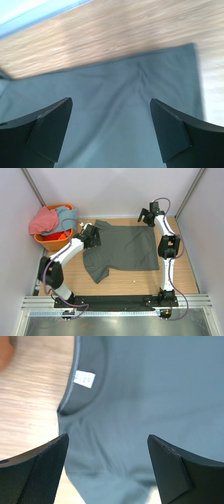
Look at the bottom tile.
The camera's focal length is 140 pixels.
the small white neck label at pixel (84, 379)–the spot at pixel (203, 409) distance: 236 mm
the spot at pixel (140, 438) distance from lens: 274 mm
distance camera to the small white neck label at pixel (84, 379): 242 mm
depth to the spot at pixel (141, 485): 299 mm
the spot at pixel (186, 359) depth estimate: 247 mm
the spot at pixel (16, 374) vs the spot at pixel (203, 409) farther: the spot at pixel (203, 409)
